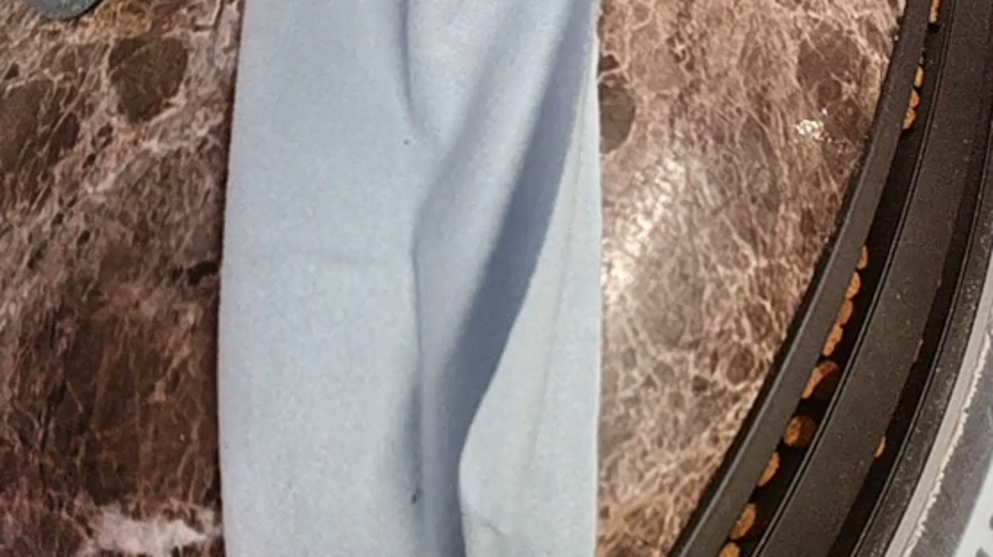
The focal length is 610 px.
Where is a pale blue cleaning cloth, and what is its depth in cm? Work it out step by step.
Position in the image: (413, 291)
Endpoints: (224, 281), (599, 284)
Size in pixels = sqrt((599 - 224)^2 + (284 - 281)^2) = 375 px
Physical size: about 6.1 cm
Depth = focal length * physical size / size in pixels = 610 * 6.1 / 375 = 9.9 cm
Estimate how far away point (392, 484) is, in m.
0.092
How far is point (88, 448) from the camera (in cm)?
8.5
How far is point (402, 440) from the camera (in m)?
0.093
